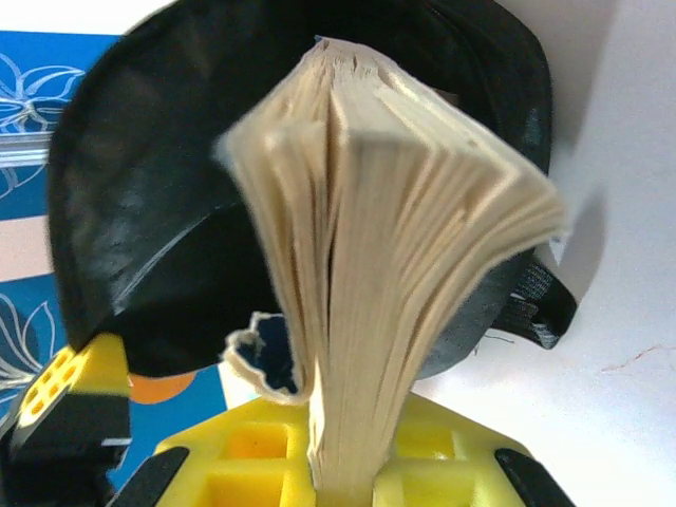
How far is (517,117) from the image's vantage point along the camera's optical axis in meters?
0.196

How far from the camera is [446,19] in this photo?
20.1 centimetres

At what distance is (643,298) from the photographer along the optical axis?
0.197 m

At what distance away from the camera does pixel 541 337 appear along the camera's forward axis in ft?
0.796

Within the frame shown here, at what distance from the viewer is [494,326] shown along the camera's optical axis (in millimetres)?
275

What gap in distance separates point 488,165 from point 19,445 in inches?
11.37

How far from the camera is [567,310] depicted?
228mm

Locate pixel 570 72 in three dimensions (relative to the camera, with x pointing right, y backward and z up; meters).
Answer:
(0.120, -0.209, 0.092)

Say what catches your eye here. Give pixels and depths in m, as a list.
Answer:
- backpack [136, 210]: 0.240 m
- book [391, 244]: 0.052 m

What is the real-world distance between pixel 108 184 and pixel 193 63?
8.2 centimetres

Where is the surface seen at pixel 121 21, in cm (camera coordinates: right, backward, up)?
(-29.1, -55.8, 31.5)

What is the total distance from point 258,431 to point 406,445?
0.026 metres

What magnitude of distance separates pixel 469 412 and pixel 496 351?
0.071 metres

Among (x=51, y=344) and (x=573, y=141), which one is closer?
(x=573, y=141)

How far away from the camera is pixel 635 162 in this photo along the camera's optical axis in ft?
0.623

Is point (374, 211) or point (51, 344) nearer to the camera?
point (374, 211)

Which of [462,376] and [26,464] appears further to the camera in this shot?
[462,376]

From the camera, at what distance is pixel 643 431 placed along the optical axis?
0.685 ft
